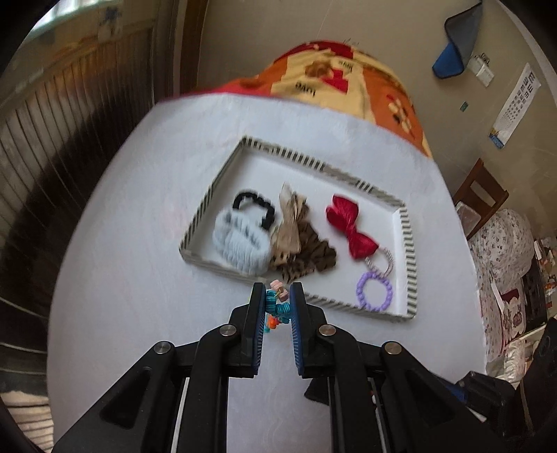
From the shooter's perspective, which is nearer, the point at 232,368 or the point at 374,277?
the point at 232,368

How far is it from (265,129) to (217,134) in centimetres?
9.3

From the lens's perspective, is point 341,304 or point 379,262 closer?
point 341,304

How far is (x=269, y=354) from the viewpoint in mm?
219

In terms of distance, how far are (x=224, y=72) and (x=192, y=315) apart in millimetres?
773

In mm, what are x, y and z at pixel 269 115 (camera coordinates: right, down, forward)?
(-18, -235, 379)

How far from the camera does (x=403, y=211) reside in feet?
1.194

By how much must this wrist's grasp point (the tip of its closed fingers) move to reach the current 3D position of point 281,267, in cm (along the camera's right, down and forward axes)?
(0.4, 0.7, 12.8)

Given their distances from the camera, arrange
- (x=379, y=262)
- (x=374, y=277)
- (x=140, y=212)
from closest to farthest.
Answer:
(x=140, y=212), (x=374, y=277), (x=379, y=262)

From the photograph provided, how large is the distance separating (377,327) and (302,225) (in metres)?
0.187

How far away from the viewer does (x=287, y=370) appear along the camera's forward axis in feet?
0.698

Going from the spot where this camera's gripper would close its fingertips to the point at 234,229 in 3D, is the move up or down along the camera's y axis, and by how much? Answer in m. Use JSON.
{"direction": "up", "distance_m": 0.039}

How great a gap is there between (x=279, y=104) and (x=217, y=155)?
178mm

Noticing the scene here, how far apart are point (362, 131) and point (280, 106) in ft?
0.627

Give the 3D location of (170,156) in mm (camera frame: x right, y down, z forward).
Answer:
(-186, -131, 316)

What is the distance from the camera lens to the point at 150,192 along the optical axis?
27.6 centimetres

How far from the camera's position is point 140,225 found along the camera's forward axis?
0.249 m

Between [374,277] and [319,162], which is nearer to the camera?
[374,277]

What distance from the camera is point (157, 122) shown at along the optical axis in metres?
0.339

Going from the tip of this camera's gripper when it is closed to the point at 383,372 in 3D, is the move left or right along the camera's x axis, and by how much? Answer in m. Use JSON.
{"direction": "right", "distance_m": 0.038}

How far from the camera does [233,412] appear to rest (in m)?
0.173

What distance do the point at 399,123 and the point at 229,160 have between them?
47.5cm

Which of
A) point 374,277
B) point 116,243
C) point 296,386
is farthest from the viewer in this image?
point 374,277

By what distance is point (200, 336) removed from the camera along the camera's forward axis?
209 millimetres

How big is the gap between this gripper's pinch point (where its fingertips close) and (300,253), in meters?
0.138

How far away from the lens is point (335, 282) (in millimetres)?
286

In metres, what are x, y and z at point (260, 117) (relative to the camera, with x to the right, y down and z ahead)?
(-0.035, -0.226, 0.374)
